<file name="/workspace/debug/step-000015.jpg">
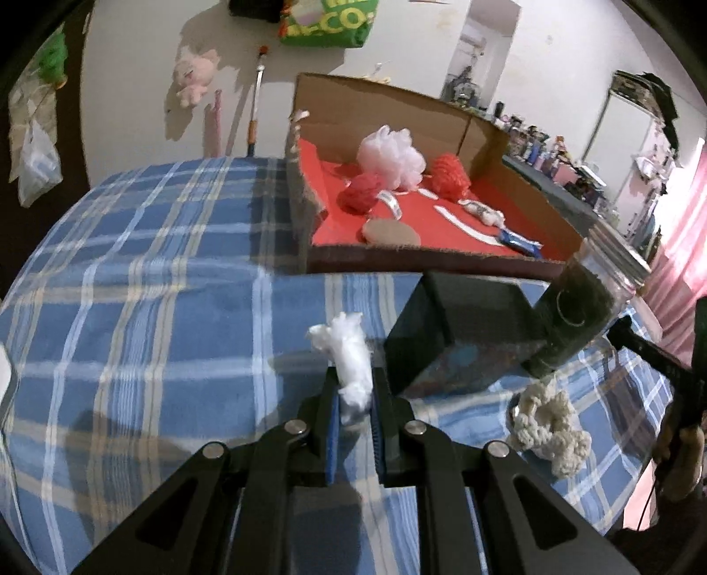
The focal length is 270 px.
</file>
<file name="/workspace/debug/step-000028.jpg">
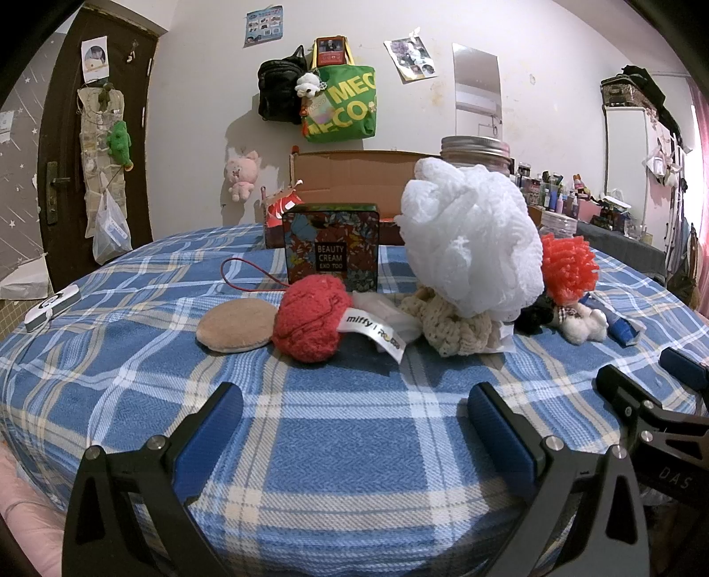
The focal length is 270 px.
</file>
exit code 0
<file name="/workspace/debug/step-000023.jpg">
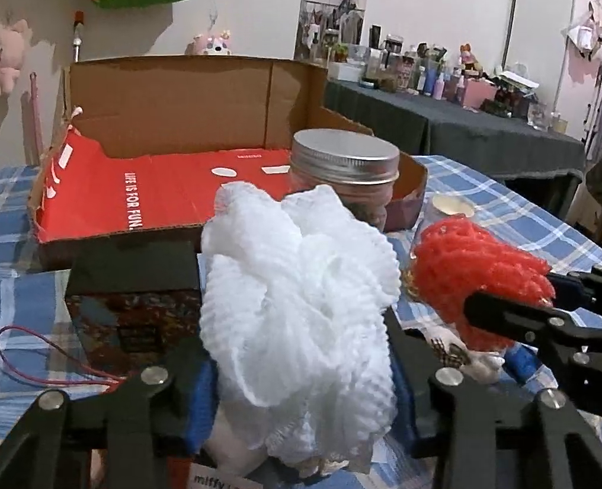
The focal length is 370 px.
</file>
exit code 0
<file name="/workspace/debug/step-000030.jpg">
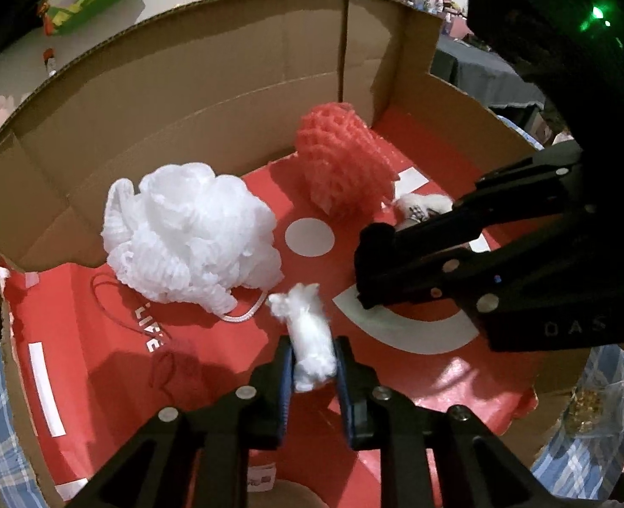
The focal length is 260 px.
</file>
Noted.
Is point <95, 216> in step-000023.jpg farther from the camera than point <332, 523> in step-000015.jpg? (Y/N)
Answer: Y
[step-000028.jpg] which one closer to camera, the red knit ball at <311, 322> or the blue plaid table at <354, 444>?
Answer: blue plaid table
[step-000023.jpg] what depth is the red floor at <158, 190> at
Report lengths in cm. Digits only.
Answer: 37.9
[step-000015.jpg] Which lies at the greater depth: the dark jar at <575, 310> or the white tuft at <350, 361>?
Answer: dark jar
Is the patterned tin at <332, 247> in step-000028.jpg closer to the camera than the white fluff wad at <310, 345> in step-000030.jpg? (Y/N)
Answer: N
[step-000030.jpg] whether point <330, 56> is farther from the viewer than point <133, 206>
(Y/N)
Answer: Y
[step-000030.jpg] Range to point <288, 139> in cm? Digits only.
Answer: 19.3
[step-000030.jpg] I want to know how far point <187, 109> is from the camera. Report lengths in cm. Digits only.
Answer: 12.5
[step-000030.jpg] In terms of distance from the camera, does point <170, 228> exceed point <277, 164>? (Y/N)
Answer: N
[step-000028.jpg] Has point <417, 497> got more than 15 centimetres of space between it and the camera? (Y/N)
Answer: N
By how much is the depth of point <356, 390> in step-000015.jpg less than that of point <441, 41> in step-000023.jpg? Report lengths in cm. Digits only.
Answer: 140.2
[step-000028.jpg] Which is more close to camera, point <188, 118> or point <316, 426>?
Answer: point <316, 426>
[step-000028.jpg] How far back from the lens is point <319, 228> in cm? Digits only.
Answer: 18.3
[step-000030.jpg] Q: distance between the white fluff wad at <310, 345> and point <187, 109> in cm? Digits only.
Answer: 14.7
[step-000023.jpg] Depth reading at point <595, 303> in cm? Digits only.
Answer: 15.2
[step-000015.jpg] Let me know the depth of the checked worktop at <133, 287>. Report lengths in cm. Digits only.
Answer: 15.1
